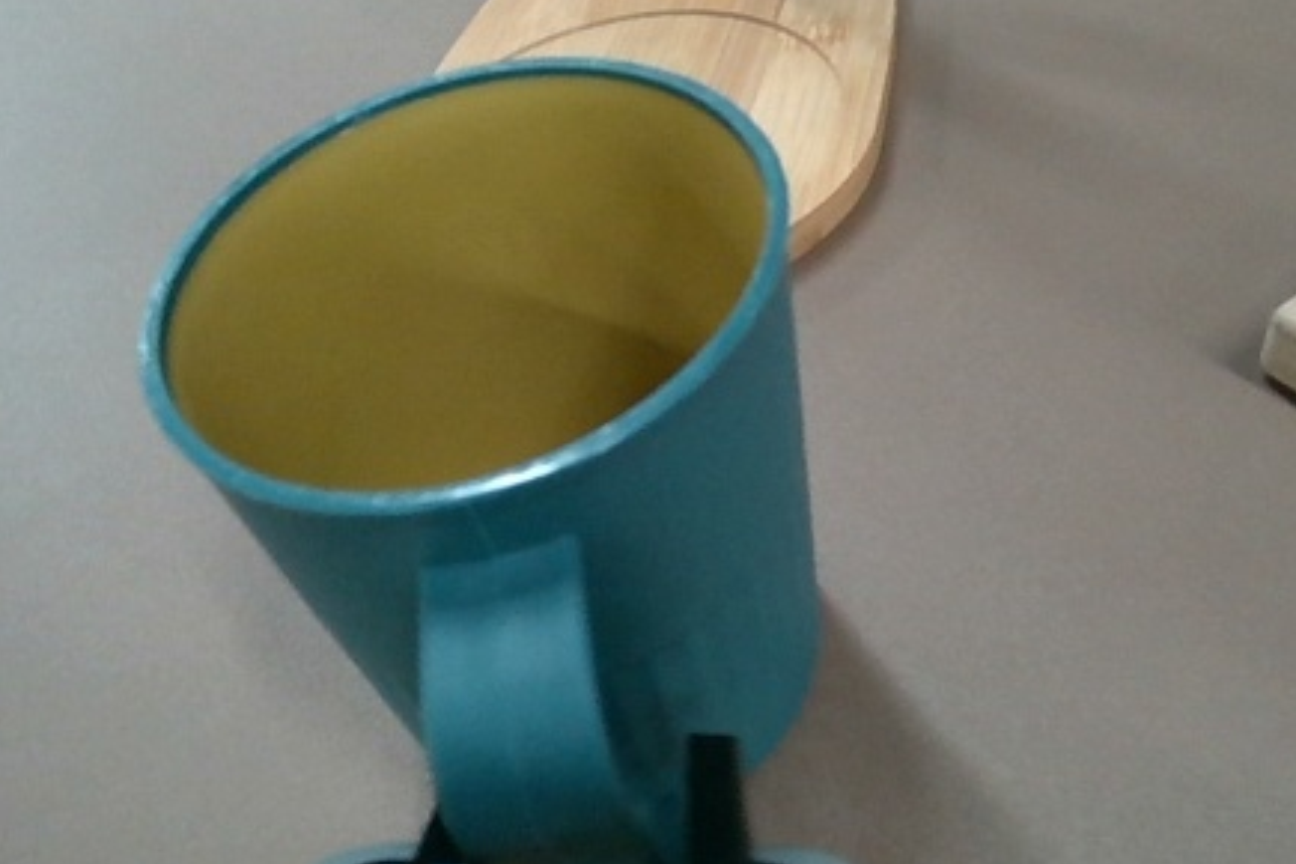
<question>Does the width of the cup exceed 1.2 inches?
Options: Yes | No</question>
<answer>Yes</answer>
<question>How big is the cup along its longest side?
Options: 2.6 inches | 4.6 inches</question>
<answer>4.6 inches</answer>
